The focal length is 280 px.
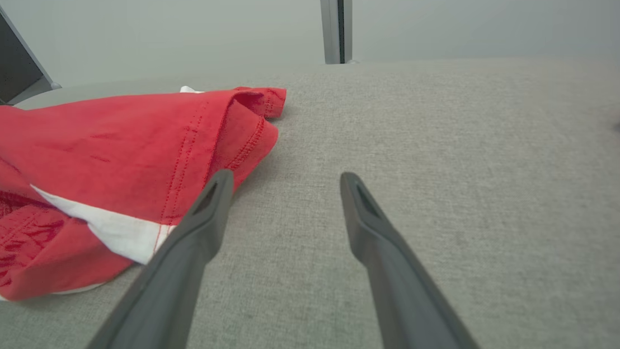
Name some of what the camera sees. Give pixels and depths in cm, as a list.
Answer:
- garment (100, 144): 15.0 cm

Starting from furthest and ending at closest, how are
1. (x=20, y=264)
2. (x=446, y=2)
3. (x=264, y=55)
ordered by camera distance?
(x=264, y=55)
(x=446, y=2)
(x=20, y=264)

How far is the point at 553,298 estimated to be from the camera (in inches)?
5.14

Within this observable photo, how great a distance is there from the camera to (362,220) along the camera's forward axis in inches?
3.33

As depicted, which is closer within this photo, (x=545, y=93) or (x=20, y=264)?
(x=20, y=264)

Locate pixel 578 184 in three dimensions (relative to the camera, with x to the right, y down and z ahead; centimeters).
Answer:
(16.4, 0.6, 17.3)

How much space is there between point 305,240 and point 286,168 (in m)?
0.063

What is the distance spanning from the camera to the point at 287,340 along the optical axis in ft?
0.423

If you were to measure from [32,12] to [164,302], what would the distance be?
1120 millimetres

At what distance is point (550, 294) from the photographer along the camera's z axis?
132mm

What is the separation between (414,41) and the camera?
0.598m

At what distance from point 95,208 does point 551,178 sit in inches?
10.67

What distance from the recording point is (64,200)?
136 mm

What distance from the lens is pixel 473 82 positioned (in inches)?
11.15

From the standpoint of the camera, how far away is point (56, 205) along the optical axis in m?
0.138

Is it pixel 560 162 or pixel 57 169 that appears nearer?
pixel 57 169

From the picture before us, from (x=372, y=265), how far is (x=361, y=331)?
0.226ft

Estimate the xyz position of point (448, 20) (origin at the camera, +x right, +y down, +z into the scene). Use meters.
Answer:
(0.280, -0.313, 0.557)
